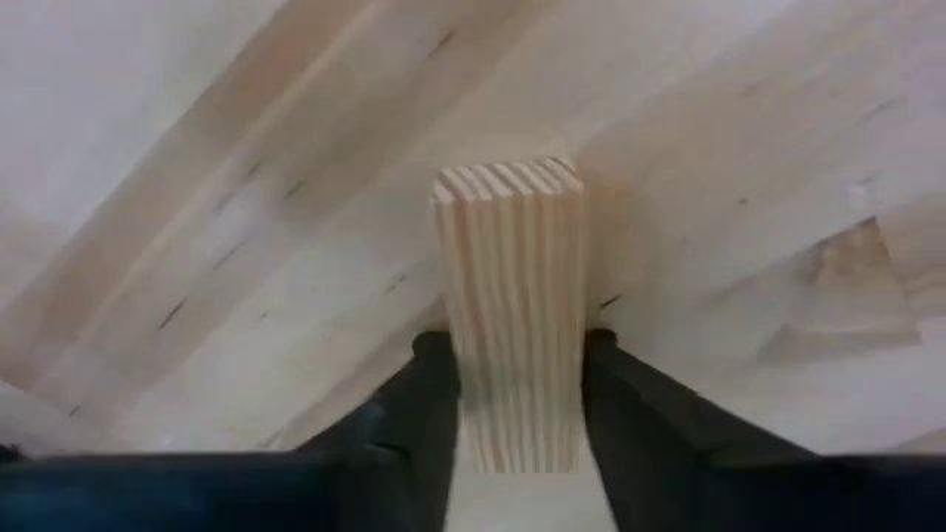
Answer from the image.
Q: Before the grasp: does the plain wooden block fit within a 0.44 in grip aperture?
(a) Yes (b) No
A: (b) No
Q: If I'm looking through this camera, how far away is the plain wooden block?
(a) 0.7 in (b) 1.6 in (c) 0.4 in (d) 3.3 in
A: (d) 3.3 in
